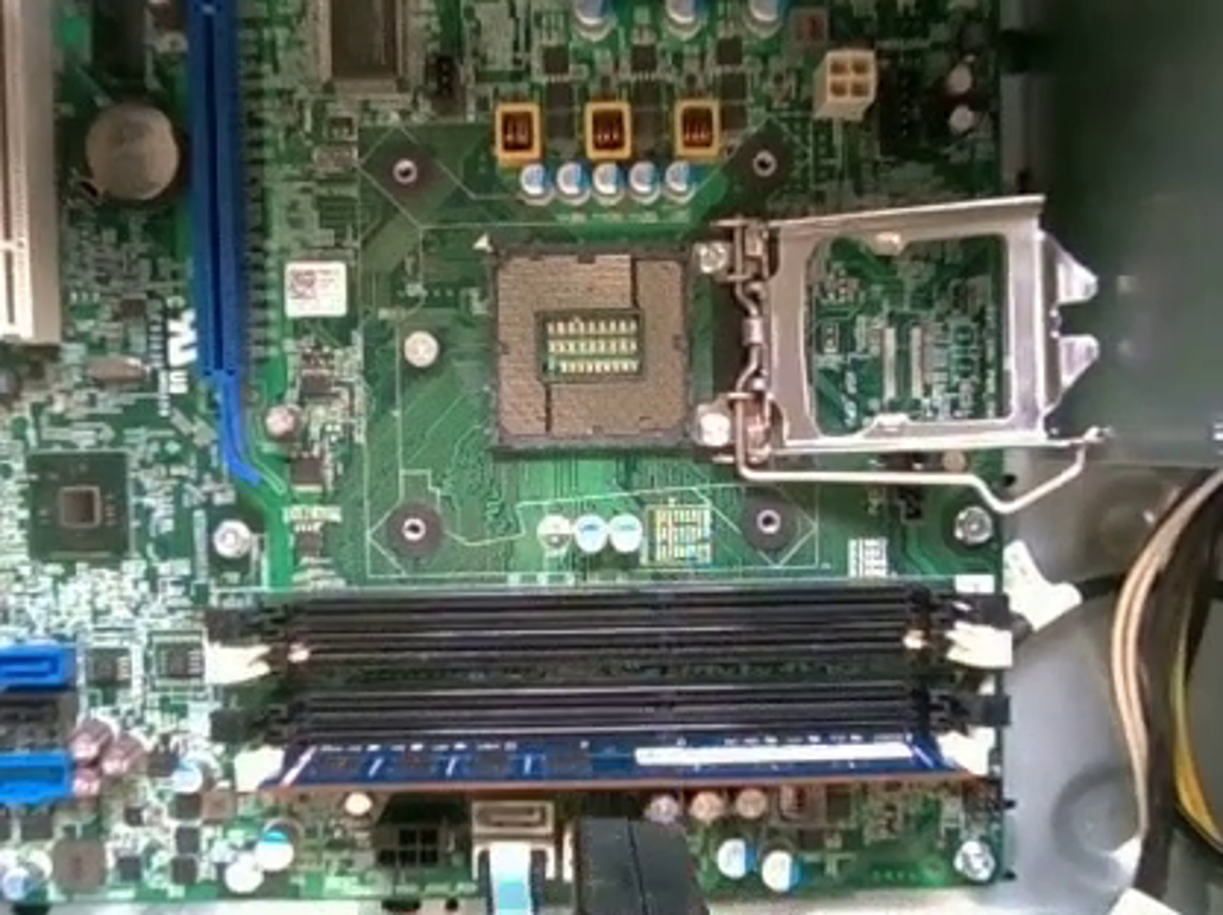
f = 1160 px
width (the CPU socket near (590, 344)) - 4.1 centimetres
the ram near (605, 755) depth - 23.3 centimetres
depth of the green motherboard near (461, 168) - 24.4 centimetres
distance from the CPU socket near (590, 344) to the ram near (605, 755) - 8.5 centimetres
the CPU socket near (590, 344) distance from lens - 24.4 centimetres
